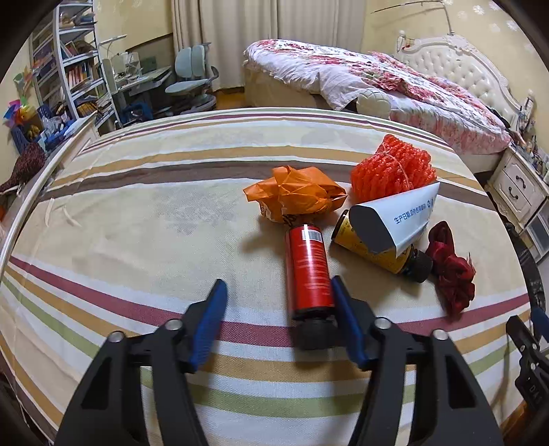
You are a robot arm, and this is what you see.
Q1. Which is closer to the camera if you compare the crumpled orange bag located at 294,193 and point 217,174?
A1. the crumpled orange bag located at 294,193

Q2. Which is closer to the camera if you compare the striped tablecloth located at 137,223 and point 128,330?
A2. point 128,330

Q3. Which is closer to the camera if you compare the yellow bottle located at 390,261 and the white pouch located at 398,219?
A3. the white pouch

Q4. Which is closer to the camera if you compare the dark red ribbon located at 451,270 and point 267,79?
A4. the dark red ribbon located at 451,270

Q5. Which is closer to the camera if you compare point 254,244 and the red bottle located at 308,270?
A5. the red bottle located at 308,270

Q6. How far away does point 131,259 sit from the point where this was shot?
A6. about 13.3 centimeters

